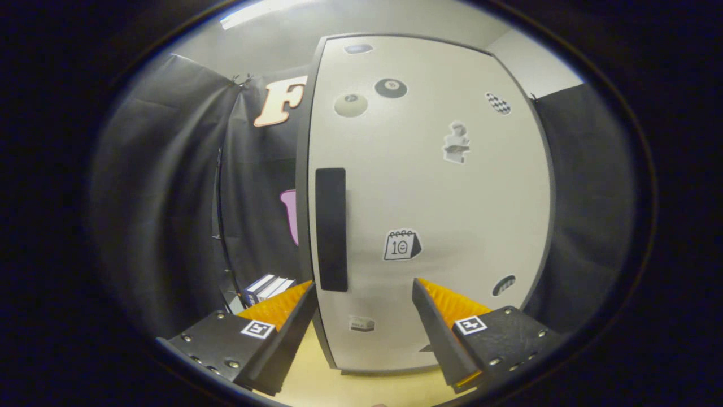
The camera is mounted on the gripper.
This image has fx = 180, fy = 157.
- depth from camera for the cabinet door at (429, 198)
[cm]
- 18.7 centimetres.
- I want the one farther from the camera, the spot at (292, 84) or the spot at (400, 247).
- The spot at (292, 84).
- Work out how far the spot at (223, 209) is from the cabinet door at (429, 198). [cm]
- 81.8 centimetres.
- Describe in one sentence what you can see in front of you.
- A pale door or panel with a dark grey frame, a black handle and several stickers stands in front of black curtains, with the two gripper fingers reaching toward it over a light wooden surface.
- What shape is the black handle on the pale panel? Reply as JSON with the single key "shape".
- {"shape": "rectangle"}
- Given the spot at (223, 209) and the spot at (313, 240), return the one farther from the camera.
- The spot at (223, 209).
